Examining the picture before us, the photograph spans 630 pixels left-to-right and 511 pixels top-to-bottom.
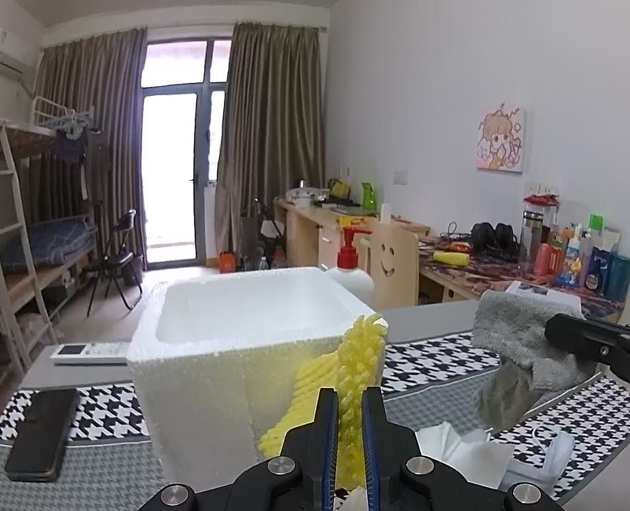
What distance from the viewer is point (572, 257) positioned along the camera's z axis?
94.4cm

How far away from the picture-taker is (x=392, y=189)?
234.1cm

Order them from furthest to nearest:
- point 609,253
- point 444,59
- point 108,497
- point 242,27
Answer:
point 242,27, point 444,59, point 609,253, point 108,497

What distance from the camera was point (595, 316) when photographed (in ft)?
2.185

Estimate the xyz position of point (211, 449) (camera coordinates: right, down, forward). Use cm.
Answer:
(-7.5, 12.9, 20.4)

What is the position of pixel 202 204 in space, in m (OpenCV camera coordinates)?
(-1.223, -0.582, 3.643)

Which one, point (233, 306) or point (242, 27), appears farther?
point (242, 27)

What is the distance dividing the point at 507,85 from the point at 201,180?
310.9 centimetres

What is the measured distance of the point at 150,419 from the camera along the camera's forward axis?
0.186 metres

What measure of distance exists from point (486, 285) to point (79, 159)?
2977 millimetres

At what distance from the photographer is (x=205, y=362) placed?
190 millimetres

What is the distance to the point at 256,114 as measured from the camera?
3429 mm

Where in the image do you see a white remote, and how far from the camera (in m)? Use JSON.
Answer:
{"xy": [89, 351], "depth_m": 0.449}

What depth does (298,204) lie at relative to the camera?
284.1 centimetres

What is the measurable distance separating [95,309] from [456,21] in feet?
10.689

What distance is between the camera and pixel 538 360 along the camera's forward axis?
0.478ft

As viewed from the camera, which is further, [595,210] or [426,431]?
[595,210]

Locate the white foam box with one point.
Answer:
(256, 333)

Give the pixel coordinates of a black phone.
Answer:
[43, 435]

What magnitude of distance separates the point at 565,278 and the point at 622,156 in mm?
490
